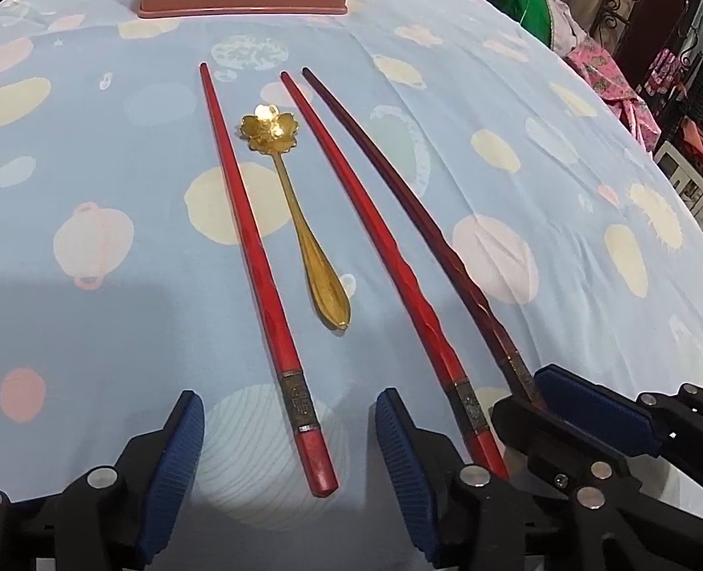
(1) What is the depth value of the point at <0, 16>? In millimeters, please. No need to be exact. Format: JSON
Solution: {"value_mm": 239}
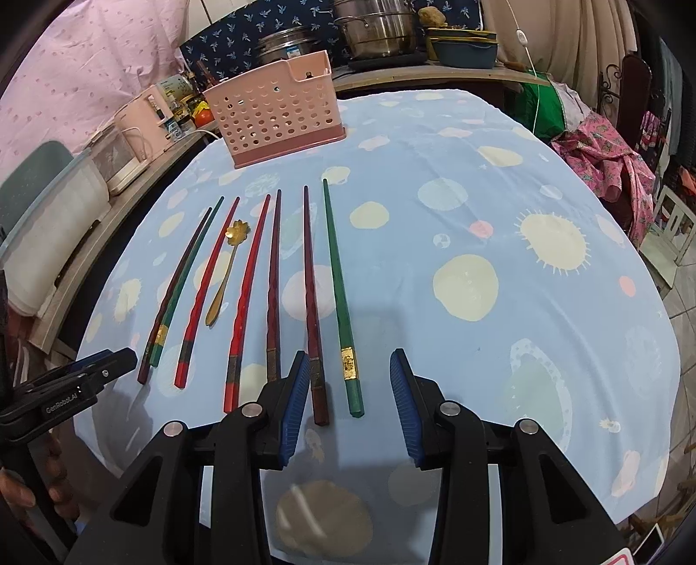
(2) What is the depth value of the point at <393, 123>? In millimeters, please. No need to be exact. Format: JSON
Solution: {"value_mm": 351}
